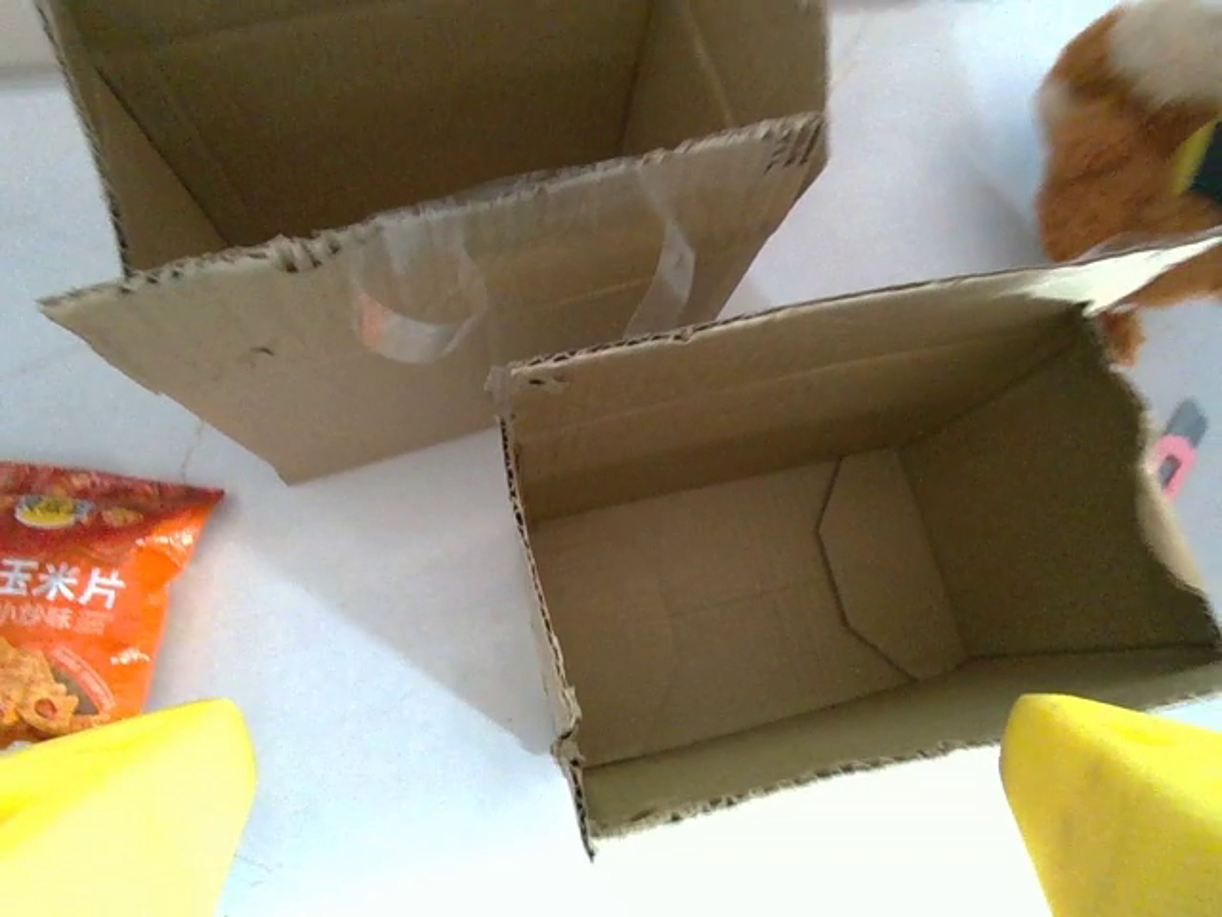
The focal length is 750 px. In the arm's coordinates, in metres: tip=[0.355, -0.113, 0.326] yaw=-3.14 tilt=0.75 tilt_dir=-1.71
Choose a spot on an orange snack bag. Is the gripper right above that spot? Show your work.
Orange snack bag: at (96, 545)
Going straight down, the gripper lands at: (577, 711)
Error right in the picture ≈ -0.212 m
Error up in the picture ≈ 0.068 m
Picture right, in the arm's axes = (cos(yaw), sin(yaw)) = (cos(-3.14), sin(-3.14)) = (-1.000, -0.002)
Picture up, in the arm's axes = (-sin(yaw), cos(yaw)) = (0.002, -1.000)
Move = error right × picture right + error up × picture up = -0.212 × (-1.000, -0.002) + 0.068 × (0.002, -1.000) = (0.212, -0.068) m
New position = tip + move = (0.355, -0.113) + (0.212, -0.068) = (0.567, -0.181) m
Length of the move = √(0.212² + (-0.068)²) = 0.223 m
Lined up (within 0.02 m)? 0.223 ≥ 0.02, so no
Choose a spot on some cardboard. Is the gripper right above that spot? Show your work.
Cardboard: at (825, 530)
Going straight down, the gripper lands at: (577, 711)
Error right in the picture ≈ 0.156 m
Error up in the picture ≈ 0.088 m
Picture right, in the arm's axes = (cos(yaw), sin(yaw)) = (cos(-3.14), sin(-3.14)) = (-1.000, -0.002)
Picture up, in the arm's axes = (-sin(yaw), cos(yaw)) = (0.002, -1.000)
Move = error right × picture right + error up × picture up = 0.156 × (-1.000, -0.002) + 0.088 × (0.002, -1.000) = (-0.156, -0.088) m
New position = tip + move = (0.355, -0.113) + (-0.156, -0.088) = (0.199, -0.201) m
Length of the move = √((-0.156)² + (-0.088)²) = 0.179 m
Lined up (within 0.02 m)? 0.179 ≥ 0.02, so no
